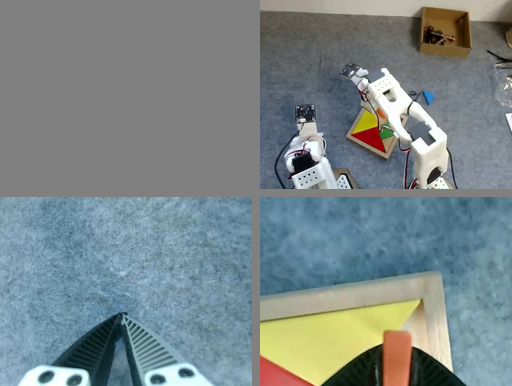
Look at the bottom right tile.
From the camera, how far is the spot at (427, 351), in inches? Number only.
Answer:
5.4
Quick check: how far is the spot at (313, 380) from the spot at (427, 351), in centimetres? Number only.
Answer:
6.0
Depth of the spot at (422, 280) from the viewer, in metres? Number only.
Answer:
0.121
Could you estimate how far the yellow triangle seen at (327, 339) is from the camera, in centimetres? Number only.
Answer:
13.4
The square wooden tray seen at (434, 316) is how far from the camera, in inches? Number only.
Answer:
5.0
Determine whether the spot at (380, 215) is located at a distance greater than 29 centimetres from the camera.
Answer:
No
